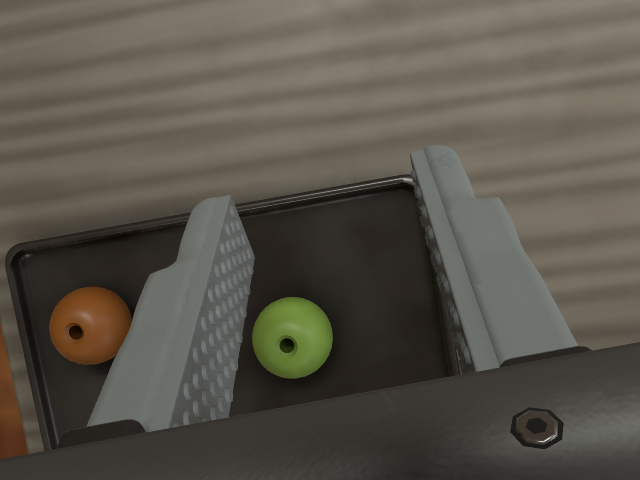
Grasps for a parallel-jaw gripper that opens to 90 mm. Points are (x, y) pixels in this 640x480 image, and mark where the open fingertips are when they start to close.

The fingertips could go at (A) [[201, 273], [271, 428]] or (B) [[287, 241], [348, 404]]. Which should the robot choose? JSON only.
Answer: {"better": "B", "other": "misses"}

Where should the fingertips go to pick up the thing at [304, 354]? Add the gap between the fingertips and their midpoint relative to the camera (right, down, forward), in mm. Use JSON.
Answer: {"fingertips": [[244, 294], [351, 367]], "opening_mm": 55, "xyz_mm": [-9, 38, 255]}

